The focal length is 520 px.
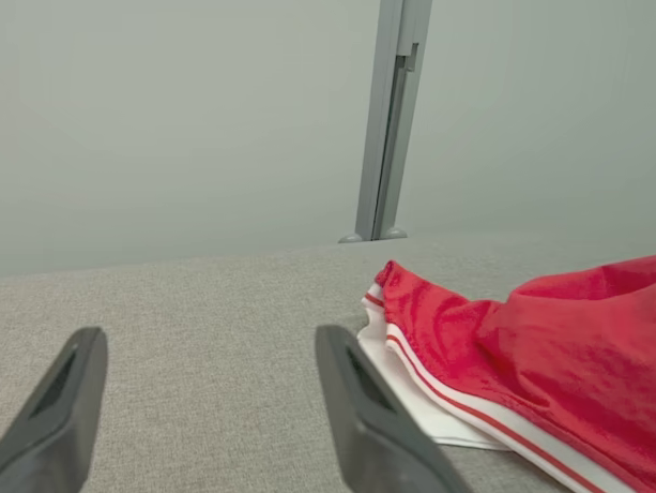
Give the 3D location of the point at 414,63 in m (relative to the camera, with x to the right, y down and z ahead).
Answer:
(0.110, -0.241, 0.758)

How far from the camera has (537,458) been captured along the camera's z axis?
257 mm

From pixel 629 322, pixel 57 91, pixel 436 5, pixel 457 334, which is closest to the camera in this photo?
pixel 629 322

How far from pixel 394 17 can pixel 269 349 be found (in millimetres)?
538

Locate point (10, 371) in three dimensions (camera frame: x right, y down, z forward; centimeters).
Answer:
(-19.9, 7.7, 29.4)

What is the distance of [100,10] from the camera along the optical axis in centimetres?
60.2

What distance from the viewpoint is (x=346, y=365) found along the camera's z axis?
0.092 meters

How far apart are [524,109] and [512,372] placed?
2.108ft

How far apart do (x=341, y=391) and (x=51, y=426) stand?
0.046 meters

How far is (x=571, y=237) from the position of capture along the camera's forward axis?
21.41 inches

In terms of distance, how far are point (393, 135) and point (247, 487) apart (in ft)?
2.089

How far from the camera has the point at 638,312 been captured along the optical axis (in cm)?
27.7

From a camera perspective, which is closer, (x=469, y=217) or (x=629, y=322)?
(x=629, y=322)

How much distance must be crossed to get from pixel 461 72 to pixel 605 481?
63.8 centimetres

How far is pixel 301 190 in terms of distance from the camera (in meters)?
0.777

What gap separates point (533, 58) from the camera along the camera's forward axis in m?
0.807

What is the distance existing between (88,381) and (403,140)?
29.92 inches

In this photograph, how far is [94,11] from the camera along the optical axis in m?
0.600

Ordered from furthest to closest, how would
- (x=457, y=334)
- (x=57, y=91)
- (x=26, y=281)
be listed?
(x=57, y=91) → (x=26, y=281) → (x=457, y=334)

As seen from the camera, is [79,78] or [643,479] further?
[79,78]

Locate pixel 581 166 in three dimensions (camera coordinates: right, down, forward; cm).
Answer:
(38.6, -11.9, 90.9)

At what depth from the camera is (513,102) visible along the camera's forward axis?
0.827 metres

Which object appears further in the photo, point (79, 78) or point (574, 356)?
point (79, 78)
